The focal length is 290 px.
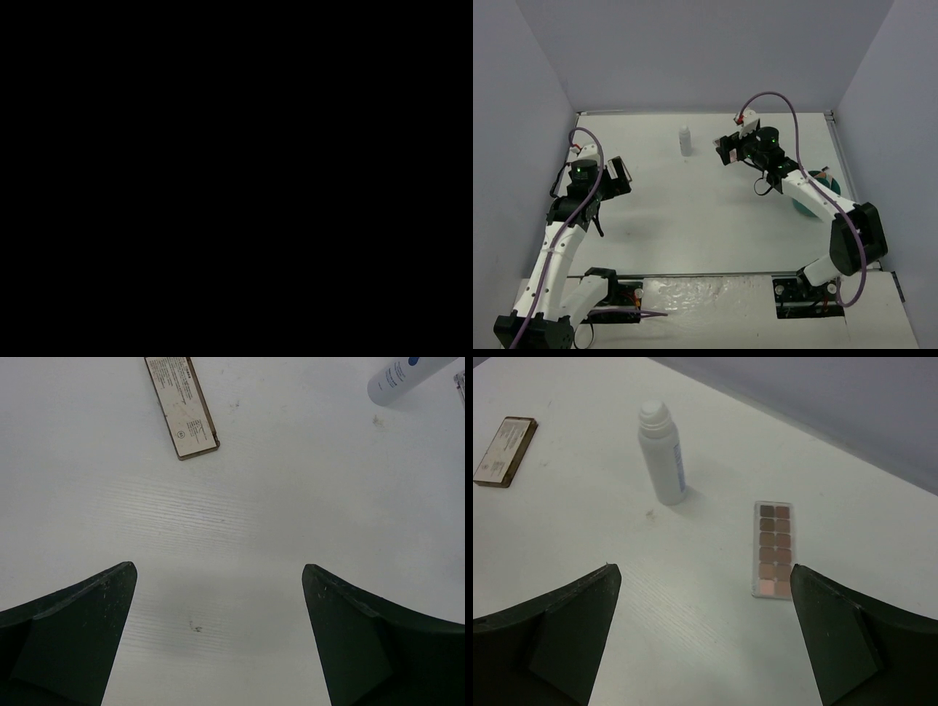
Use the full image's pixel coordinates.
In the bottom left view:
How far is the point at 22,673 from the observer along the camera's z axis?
0.069 m

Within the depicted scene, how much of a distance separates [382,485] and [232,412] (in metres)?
0.218

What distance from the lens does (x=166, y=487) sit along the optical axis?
1.077 feet

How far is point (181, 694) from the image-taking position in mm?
321

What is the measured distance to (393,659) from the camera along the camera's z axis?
6.8 centimetres

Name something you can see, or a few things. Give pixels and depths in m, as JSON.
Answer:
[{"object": "labelled palette", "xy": [182, 404], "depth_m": 0.325}]

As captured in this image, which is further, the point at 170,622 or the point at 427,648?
the point at 170,622

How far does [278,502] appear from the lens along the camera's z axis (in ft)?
1.147

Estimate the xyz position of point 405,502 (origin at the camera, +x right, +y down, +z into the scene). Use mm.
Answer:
(237, -45, 379)

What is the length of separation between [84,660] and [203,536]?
239 millimetres

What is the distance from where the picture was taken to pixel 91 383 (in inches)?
12.59

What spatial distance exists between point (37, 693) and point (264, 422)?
34.3 centimetres

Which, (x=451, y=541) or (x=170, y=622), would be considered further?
(x=451, y=541)

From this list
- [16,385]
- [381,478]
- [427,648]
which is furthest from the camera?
[381,478]

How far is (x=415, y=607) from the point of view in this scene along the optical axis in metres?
0.374

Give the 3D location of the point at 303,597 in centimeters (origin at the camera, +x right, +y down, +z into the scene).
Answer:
(9.2, 7.6, 34.9)

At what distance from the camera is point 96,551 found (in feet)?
1.027

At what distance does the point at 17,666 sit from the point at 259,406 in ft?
1.160
